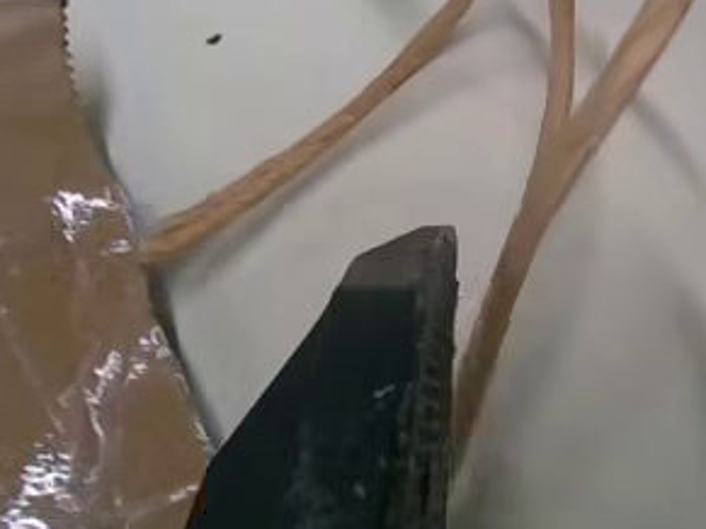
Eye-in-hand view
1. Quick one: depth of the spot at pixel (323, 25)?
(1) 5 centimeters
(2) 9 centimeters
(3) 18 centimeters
3
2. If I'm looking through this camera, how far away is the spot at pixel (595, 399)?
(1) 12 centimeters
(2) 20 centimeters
1
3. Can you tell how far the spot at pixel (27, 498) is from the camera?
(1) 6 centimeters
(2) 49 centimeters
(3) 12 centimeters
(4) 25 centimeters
3
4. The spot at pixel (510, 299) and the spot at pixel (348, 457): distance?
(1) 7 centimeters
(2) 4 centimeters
1
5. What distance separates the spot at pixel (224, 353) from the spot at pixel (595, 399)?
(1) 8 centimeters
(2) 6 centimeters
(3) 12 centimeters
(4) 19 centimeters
2
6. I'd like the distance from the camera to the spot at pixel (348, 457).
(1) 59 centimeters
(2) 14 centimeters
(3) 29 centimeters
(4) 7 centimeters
4
